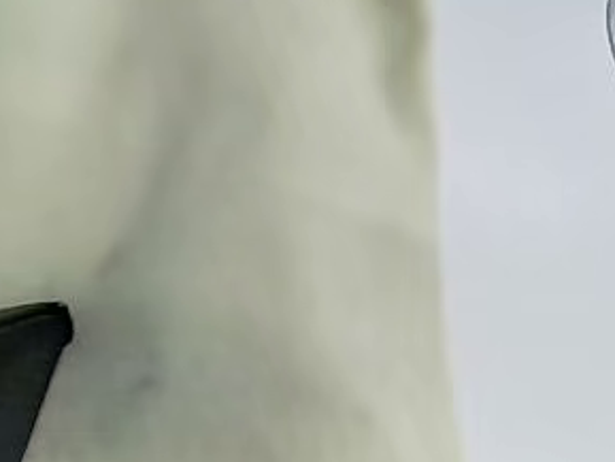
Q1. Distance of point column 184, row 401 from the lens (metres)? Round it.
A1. Roughly 0.11 metres.

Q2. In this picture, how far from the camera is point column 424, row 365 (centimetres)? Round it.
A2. Roughly 14 centimetres.

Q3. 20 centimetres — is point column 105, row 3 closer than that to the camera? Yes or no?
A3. Yes.

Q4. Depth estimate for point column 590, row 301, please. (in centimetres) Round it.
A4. Roughly 20 centimetres.

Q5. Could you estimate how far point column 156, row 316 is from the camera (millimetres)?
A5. Roughly 110 millimetres.

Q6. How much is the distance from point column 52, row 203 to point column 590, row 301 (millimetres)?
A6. Roughly 166 millimetres.

